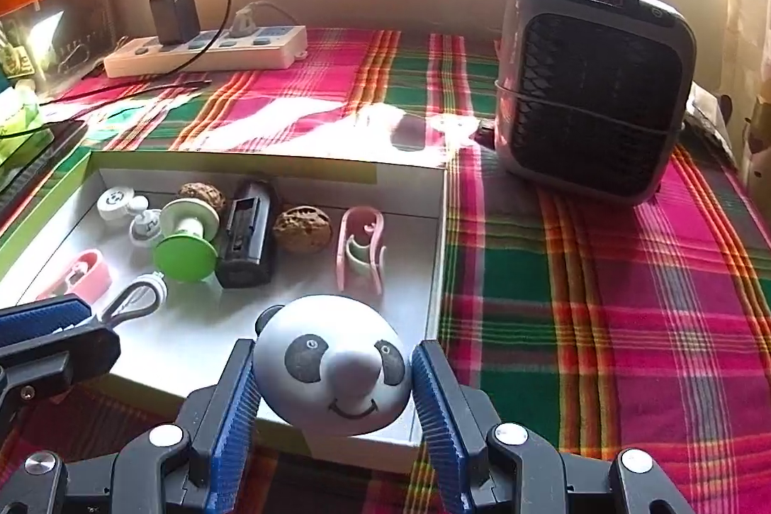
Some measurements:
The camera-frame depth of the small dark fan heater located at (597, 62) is 7 inches.
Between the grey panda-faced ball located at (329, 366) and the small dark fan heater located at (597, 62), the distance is 8 inches.
